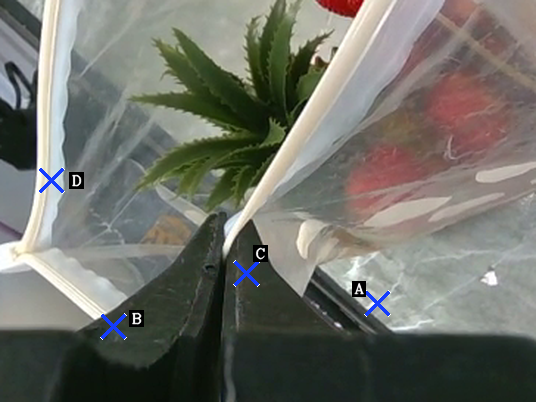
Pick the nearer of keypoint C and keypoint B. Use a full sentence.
In the comparison between keypoint C and keypoint B, the closer to the camera is keypoint B.

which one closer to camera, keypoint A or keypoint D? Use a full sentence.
Keypoint A and keypoint D differ in depth, and the closer of them is keypoint D.

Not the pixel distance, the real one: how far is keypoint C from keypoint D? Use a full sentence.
A string stretched from keypoint C to keypoint D would measure 120 millimetres.

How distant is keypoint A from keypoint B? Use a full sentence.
Keypoint A lies at a distance from keypoint B of about 330 millimetres.

